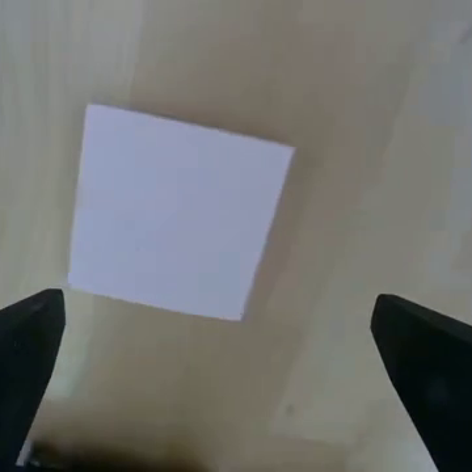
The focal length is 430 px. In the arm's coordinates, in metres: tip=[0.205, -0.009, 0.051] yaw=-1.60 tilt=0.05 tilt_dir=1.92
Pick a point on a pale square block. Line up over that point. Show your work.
Pale square block: at (180, 214)
Spot straight below the gripper: (213, 228)
Error right in the picture ≈ -0.013 m
Error up in the picture ≈ 0.006 m
Picture right, in the arm's axes = (cos(yaw), sin(yaw)) = (cos(-1.60), sin(-1.60)) = (-0.029, -1.000)
Picture up, in the arm's axes = (-sin(yaw), cos(yaw)) = (1.000, -0.029)
Move = error right · picture right + error up · picture up = -0.013 · (-0.029, -1.000) + 0.006 · (1.000, -0.029) = (0.006, 0.013) m
Target = tip + move = (0.205, -0.009) + (0.006, 0.013) = (0.211, 0.004) m
Length of the move = √(0.006² + 0.013²) = 0.014 m
Lined up to begin with (within 0.02 m)? 0.014 < 0.02, so yes
